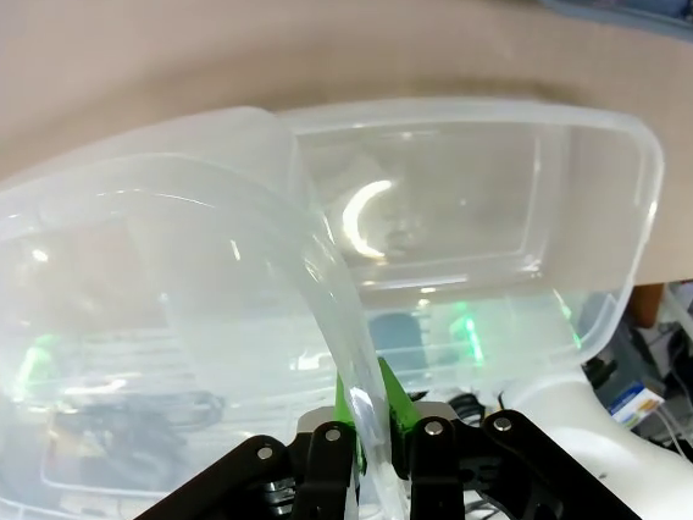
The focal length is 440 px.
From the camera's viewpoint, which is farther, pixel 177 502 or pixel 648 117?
pixel 648 117

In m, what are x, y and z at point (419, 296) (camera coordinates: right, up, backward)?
(0.063, -0.031, -0.380)

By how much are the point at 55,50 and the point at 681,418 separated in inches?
84.76

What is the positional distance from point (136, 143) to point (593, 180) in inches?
14.25

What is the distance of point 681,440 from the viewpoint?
131.3 centimetres

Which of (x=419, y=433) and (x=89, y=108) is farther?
(x=89, y=108)

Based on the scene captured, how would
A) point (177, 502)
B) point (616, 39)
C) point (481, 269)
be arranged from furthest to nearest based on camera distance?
point (481, 269) → point (616, 39) → point (177, 502)

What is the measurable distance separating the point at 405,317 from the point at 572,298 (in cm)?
15.5

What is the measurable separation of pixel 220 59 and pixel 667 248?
1.492 ft

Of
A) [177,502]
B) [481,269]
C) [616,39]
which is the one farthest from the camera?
[481,269]

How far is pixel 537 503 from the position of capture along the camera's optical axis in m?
0.085

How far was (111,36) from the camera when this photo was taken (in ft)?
0.867

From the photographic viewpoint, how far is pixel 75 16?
252mm

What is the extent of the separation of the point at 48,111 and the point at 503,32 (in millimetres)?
356

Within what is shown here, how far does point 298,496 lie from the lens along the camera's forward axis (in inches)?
3.33

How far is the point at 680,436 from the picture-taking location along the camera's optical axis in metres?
1.338

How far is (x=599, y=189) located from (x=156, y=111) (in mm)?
355

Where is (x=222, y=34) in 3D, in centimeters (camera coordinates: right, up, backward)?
(-8.6, 15.6, -27.2)

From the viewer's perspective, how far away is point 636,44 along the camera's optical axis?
269mm

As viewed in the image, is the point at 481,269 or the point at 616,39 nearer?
the point at 616,39

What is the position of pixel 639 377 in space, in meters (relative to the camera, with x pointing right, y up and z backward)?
(0.976, -0.384, -1.212)

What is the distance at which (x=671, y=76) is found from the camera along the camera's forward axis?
280mm

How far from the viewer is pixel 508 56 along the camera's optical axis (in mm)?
283
